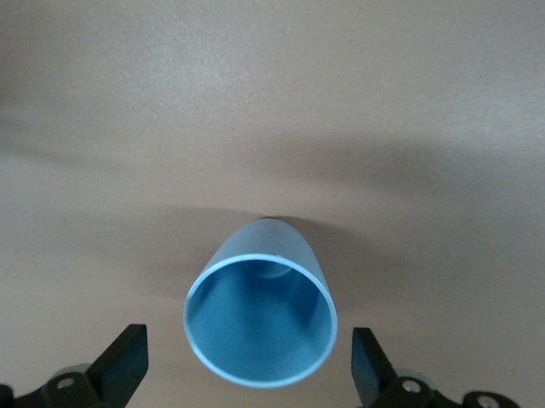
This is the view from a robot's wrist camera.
* **end effector tip to the cup near (261, 293) distance (meters):** 0.097
